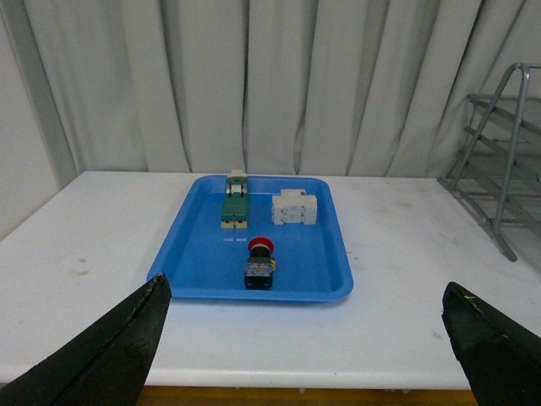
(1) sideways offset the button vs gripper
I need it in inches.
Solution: left 0.9
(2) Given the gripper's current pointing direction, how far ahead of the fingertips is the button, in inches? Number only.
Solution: 11.1
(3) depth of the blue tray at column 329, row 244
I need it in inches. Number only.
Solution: 20.6
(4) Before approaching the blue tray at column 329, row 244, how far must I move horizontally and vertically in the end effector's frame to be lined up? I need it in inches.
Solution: right 3.3, then down 9.5
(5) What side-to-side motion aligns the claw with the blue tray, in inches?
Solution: right 3.3
